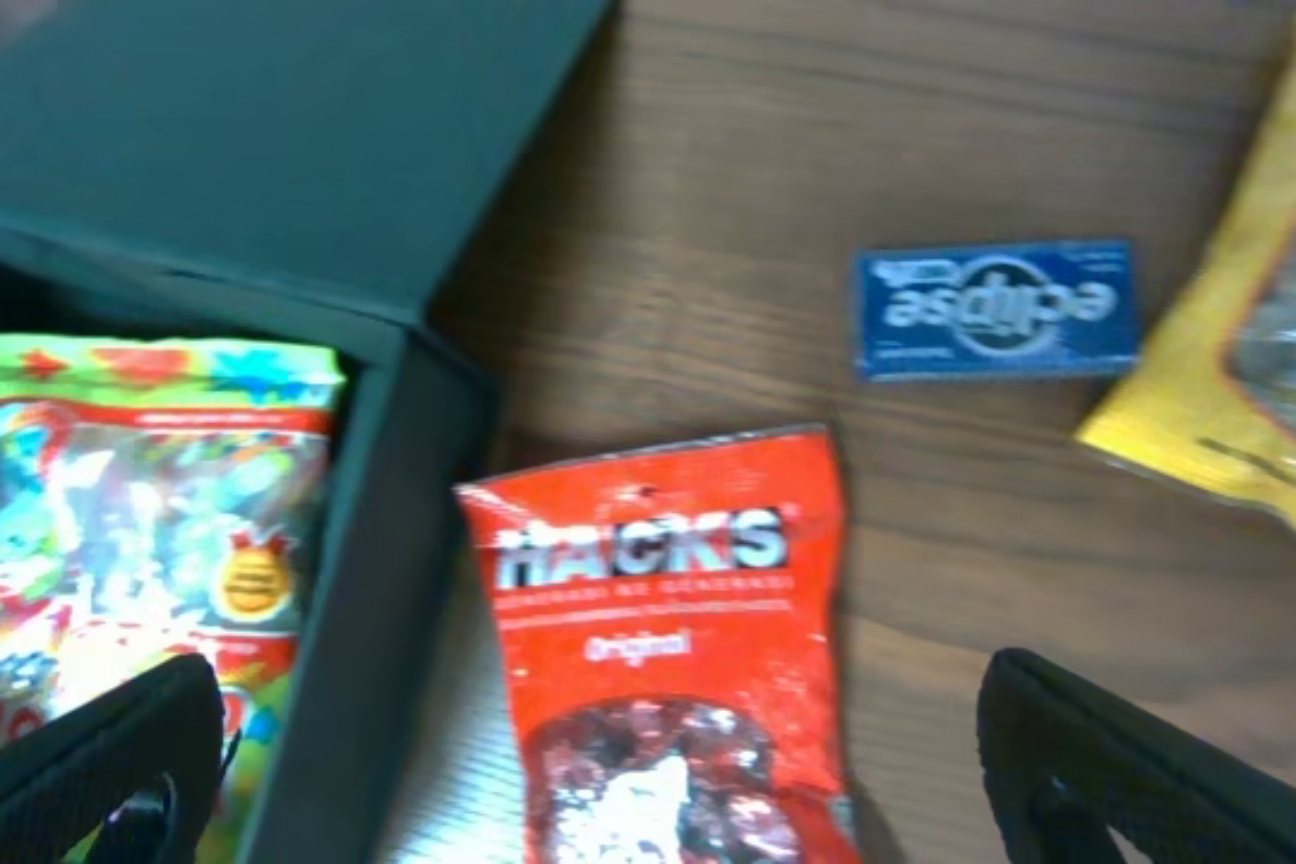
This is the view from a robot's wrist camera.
The small blue Eclipse pack measures 0.04 m across.
In the real world, the longest dimension of the small blue Eclipse pack is about 0.08 m.
The red packet at (654,649) has a depth from the camera of 0.22 m.
The actual distance between the small blue Eclipse pack at (999,306) and the red packet at (654,649) is close to 0.14 m.
